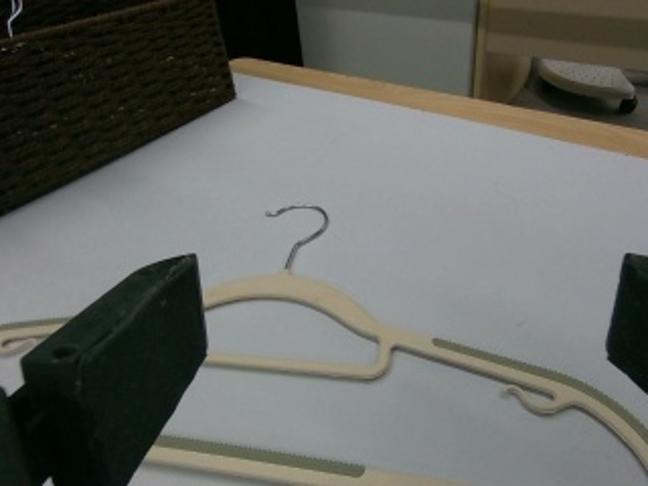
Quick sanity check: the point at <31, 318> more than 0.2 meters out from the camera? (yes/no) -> Yes
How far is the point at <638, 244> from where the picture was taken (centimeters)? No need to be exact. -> Approximately 27 centimeters.
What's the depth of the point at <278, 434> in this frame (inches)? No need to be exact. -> About 8 inches from the camera.
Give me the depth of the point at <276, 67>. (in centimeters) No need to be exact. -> I'd estimate 65 centimeters.
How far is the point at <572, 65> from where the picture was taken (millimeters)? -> I'd say 1689 millimeters.
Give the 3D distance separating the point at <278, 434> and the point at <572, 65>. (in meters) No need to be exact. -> 1.97 meters
